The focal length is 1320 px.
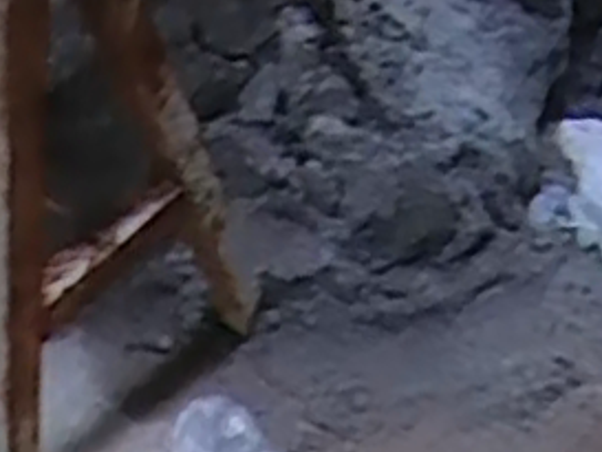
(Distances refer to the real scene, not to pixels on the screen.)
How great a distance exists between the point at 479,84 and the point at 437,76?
0.247 ft

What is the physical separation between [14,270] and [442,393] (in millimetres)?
635

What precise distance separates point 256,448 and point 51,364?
29.0cm

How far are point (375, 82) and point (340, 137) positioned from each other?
0.088 m

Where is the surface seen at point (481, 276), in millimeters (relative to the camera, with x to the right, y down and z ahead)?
(244, 68, 1808)

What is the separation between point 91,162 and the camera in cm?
174.7

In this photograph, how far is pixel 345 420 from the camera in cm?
170.7

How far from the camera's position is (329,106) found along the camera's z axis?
176.9 centimetres

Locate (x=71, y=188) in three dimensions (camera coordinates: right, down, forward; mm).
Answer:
(-306, -50, 1764)

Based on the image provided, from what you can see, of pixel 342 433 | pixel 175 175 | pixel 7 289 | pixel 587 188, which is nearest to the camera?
pixel 7 289

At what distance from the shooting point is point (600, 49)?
78.89 inches

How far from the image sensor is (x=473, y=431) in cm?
170.4

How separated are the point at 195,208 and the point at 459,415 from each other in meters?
0.444

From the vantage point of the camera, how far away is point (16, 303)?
1372mm

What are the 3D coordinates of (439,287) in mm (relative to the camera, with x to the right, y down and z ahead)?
(186, 82, 1792)

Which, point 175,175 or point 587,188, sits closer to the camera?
point 175,175

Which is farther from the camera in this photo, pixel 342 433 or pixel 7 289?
pixel 342 433

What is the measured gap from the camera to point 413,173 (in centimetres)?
178.3

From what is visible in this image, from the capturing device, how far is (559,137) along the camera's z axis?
1.959 meters

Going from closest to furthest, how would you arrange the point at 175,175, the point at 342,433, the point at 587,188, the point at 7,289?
1. the point at 7,289
2. the point at 175,175
3. the point at 342,433
4. the point at 587,188

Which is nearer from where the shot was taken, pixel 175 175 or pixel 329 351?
pixel 175 175

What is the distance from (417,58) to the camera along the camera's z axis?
5.931 feet

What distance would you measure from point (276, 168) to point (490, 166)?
0.963 ft
